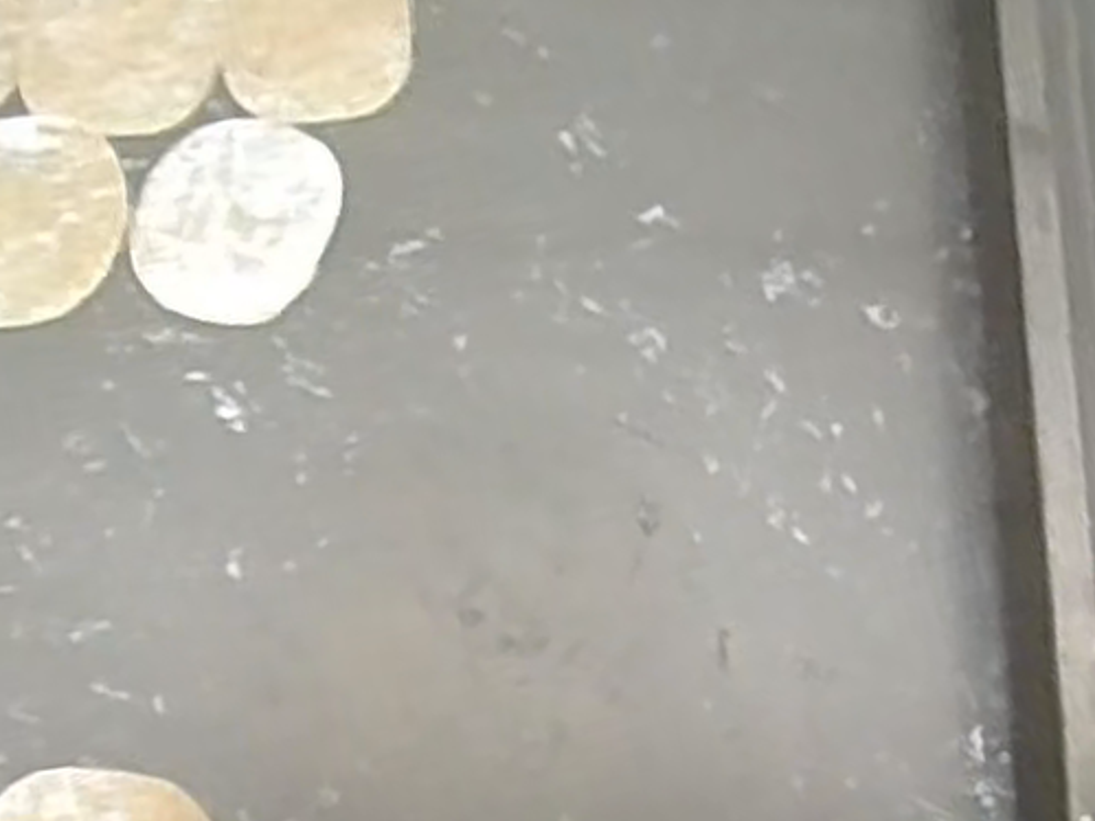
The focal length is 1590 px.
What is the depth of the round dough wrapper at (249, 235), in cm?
58.6
